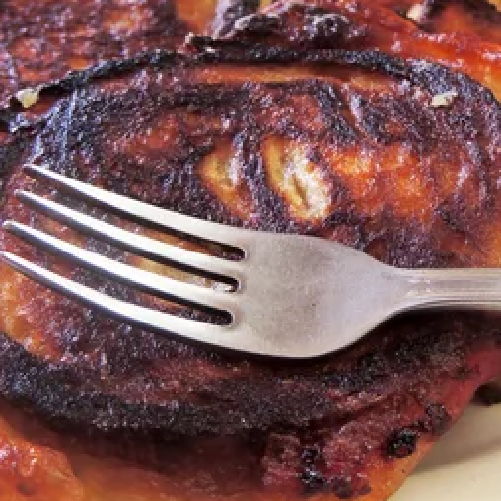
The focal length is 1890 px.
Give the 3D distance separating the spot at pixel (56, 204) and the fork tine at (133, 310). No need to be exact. I get 1 inch.
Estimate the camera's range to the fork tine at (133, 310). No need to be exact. Looks like 11 inches.
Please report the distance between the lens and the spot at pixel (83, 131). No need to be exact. About 12 inches.
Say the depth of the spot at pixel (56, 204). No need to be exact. 12 inches from the camera.
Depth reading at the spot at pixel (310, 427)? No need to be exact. Roughly 11 inches.
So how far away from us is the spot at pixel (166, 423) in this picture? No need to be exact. About 11 inches from the camera.
